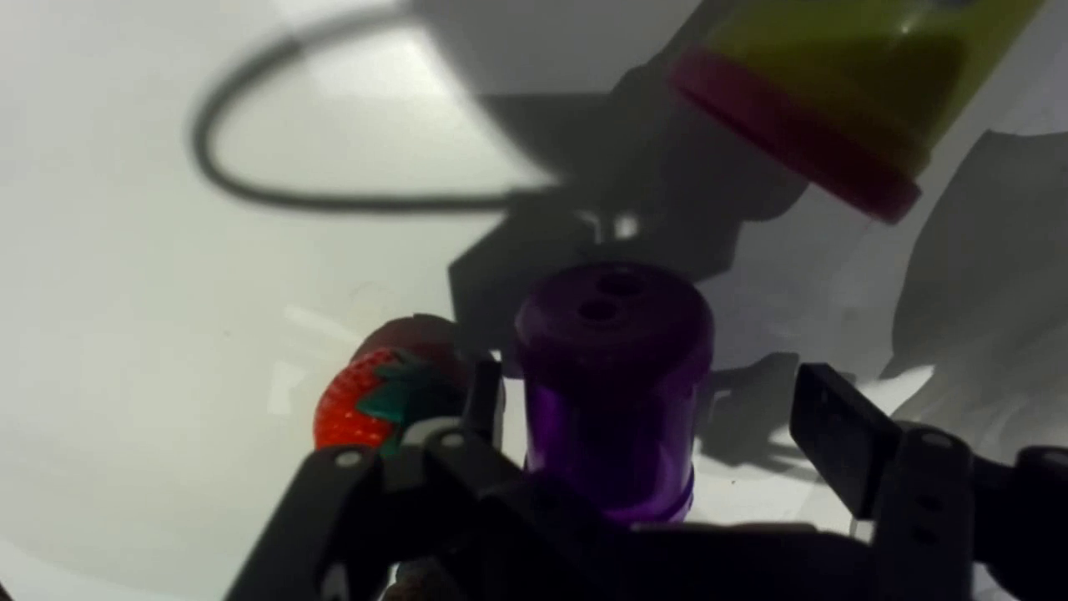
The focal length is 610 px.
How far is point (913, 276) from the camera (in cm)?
15.5
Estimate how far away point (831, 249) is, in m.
0.15
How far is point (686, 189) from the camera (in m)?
0.15
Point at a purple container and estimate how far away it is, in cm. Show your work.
Pixel: (613, 322)
Endpoints: (526, 393), (694, 393)
Size in pixels = 694 - 526 = 168 px
Real size ≈ 3.7 cm
Depth = focal length · real size / size in pixels = 610 · 3.7 / 168 = 13.4 cm
